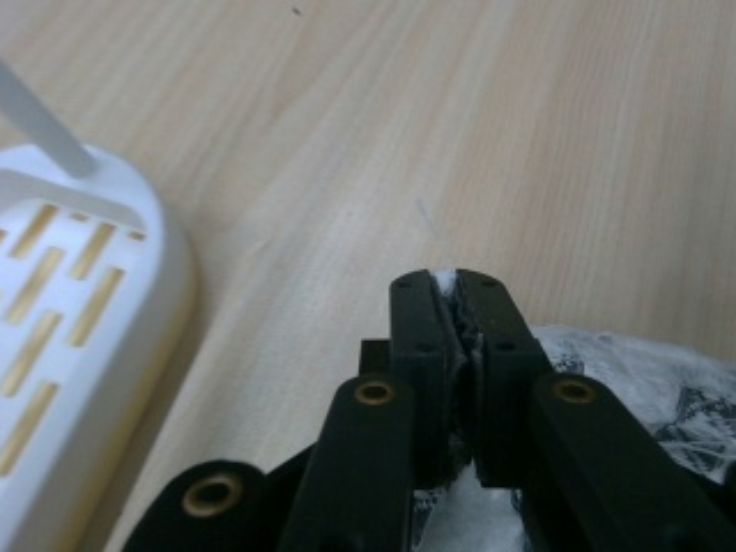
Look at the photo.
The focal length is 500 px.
the towel at [675, 399] distance from viewpoint - 10.5 centimetres
measured distance the towel at [675, 399] to pixel [212, 433] - 11.1 centimetres
viewer distance to pixel [300, 279] - 14.7 centimetres
